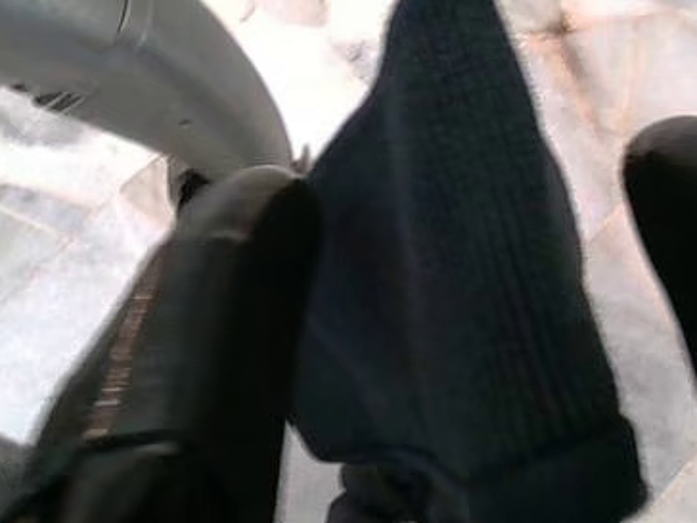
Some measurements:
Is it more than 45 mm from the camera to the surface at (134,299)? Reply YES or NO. YES
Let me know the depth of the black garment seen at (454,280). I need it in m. 0.079 m
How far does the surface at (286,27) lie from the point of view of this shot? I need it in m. 0.975 m
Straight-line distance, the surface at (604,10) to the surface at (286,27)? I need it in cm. 40.1 cm
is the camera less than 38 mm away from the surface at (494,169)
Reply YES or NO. NO
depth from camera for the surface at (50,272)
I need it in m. 0.919 m
